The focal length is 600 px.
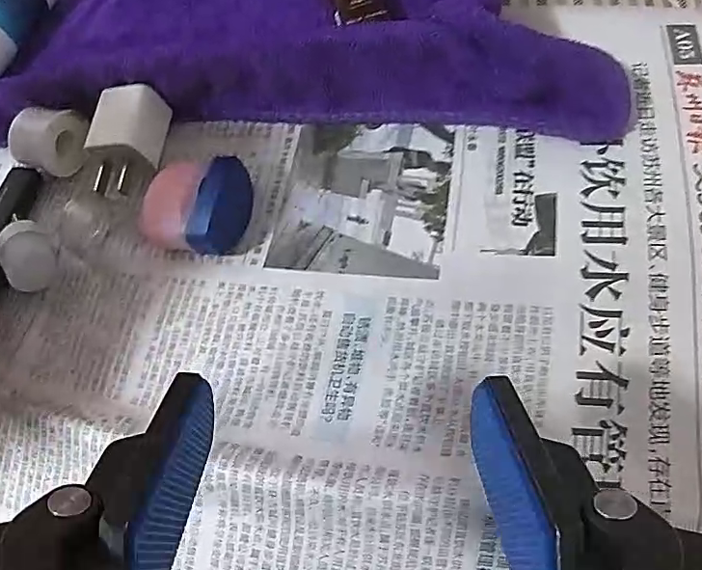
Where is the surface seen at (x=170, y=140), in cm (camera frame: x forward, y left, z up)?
(23.7, 7.6, 6.0)

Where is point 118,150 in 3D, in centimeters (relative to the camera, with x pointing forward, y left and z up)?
(21.6, 9.1, 5.1)

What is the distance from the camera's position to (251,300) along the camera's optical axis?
0.644ft

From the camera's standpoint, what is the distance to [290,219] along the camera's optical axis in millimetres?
206

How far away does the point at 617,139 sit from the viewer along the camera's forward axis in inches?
7.21

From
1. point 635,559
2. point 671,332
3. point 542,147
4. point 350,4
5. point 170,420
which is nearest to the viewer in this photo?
point 635,559

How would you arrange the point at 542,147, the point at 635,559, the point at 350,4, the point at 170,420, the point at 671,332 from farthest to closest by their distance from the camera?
the point at 350,4 → the point at 542,147 → the point at 671,332 → the point at 170,420 → the point at 635,559

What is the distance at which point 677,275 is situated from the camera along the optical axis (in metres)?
0.161

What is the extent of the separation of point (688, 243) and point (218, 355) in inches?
6.08

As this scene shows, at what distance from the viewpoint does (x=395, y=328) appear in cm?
18.0

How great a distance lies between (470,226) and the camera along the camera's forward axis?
187 mm

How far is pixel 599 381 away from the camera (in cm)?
15.6

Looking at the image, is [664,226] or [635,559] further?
[664,226]

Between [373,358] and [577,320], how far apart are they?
0.061 meters

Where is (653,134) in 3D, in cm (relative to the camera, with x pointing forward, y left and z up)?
(17.9, -10.4, 4.9)

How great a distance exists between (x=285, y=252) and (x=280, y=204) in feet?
0.066

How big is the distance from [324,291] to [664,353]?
0.107 meters

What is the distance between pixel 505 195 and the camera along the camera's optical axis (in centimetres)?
18.8

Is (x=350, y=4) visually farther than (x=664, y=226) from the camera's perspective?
Yes

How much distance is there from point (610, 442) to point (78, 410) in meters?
0.172

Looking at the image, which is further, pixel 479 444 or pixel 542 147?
pixel 542 147

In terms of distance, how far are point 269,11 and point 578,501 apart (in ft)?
0.796

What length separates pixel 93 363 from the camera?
200 mm
